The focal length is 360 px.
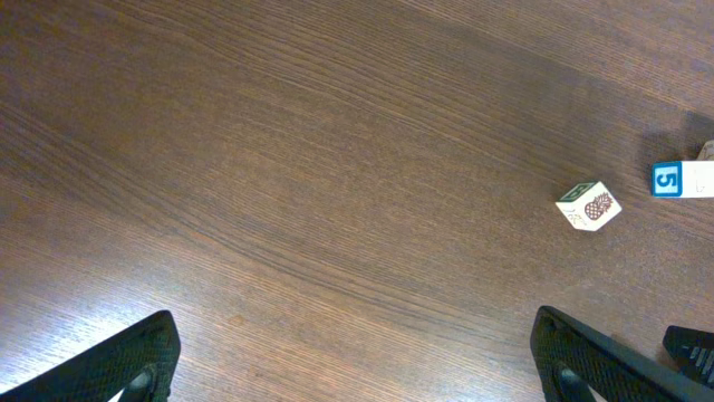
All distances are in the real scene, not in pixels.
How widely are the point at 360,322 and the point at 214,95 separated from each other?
0.245m

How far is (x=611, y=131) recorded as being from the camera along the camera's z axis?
0.328 meters

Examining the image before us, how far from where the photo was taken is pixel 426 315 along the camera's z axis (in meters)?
0.327

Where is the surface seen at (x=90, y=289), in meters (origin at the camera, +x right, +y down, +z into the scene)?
(-0.245, 0.081, 0.329)

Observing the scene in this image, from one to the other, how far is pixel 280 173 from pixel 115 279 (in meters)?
0.180

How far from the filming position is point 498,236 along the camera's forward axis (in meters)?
0.327

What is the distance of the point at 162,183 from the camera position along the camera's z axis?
0.329 metres

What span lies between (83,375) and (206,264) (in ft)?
0.920

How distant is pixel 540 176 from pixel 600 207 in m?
0.054

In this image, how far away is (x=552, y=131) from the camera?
328mm

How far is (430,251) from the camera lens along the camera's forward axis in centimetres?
32.7

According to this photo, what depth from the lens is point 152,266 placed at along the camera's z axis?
32.8cm

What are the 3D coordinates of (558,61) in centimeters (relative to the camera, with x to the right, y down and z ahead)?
(18.4, -12.8, 33.0)

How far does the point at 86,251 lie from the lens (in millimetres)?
329

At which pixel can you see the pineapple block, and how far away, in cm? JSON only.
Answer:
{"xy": [589, 206], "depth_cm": 29.7}
